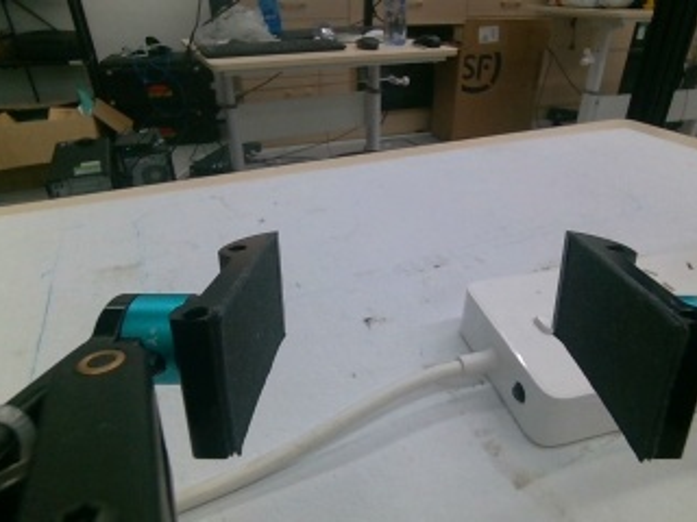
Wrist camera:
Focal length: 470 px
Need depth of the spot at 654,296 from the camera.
7.5 centimeters.
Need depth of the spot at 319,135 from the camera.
228.0 centimeters.
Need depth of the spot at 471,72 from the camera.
250.8 centimeters.
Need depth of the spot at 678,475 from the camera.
18.2 centimeters.
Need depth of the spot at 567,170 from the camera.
47.5 centimeters.
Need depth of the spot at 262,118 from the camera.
190.1 centimeters.
